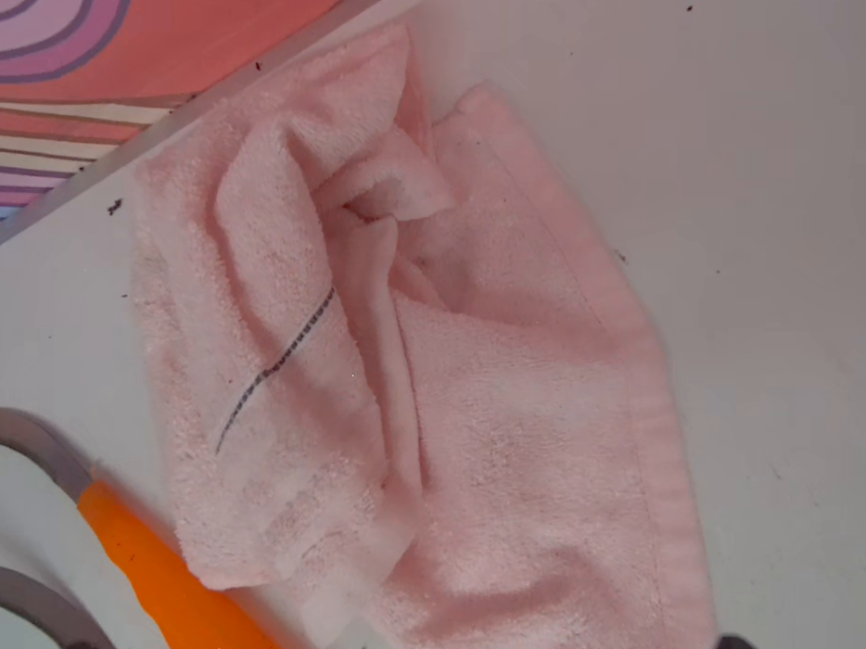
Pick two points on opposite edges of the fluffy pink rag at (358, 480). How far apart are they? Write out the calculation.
True span ≈ 19.5 cm
Edges: (177, 519), (675, 414)
Span in pixels = √((675 - 177)² + (519 - 414)²) = 509 px
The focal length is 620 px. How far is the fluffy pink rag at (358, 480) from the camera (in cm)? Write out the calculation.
Depth = focal length · true span / span in pixels = 620 · 19.5 / 509 = 23.8 cm
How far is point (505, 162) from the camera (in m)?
0.275
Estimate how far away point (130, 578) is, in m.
0.259
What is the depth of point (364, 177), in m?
0.248
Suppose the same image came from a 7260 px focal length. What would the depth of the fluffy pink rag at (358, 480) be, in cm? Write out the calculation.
Depth = focal length · true span / span in pixels = 7260 · 19.5 / 509 = 278.1 cm
